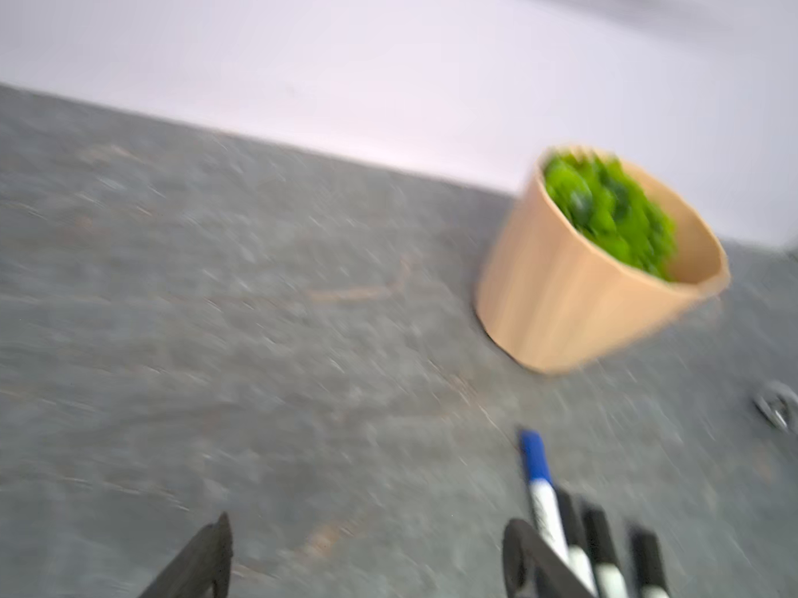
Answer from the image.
> how far the blue cap at (538, 471) from gripper fingers
219mm
